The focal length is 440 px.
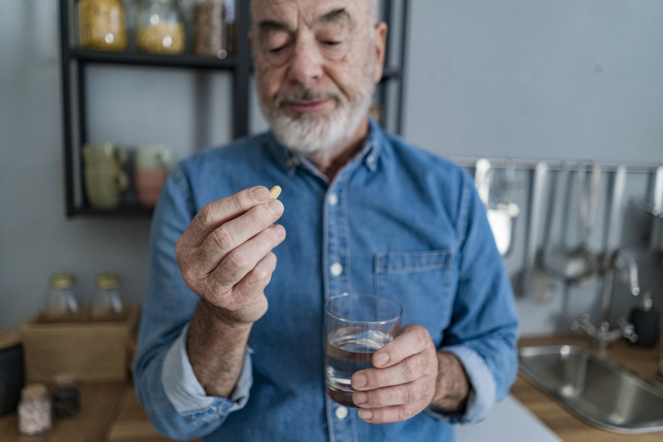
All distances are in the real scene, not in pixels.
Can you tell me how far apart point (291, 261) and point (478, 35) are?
2.74 ft

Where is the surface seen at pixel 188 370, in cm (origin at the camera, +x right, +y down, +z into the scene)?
(-18, 19, 56)

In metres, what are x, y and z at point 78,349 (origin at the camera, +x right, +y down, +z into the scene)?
(-0.60, 0.30, 1.03)

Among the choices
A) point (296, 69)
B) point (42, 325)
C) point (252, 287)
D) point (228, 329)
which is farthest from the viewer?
point (42, 325)

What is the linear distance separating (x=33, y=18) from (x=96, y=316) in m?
0.86

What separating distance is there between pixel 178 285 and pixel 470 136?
3.34 ft

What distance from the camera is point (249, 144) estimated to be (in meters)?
0.83

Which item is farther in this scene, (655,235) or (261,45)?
(261,45)

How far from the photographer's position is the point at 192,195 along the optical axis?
0.75 meters

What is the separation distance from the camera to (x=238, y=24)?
3.51 ft

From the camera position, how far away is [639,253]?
1.76ft

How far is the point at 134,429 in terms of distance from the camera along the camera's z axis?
2.96 feet

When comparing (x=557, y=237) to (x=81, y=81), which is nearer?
(x=81, y=81)

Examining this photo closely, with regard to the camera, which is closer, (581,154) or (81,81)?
(581,154)

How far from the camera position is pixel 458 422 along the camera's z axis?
677mm

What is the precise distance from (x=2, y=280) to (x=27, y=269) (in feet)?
0.16

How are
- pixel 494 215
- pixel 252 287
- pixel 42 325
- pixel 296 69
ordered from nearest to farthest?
pixel 252 287 < pixel 296 69 < pixel 42 325 < pixel 494 215

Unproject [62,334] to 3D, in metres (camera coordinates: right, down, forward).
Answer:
(-0.62, 0.26, 1.01)

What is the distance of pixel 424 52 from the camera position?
4.31ft

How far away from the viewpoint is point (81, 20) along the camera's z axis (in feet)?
3.29

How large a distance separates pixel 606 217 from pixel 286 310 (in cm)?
96

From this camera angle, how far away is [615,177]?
20.3 inches

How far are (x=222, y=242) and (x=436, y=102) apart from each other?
3.65ft
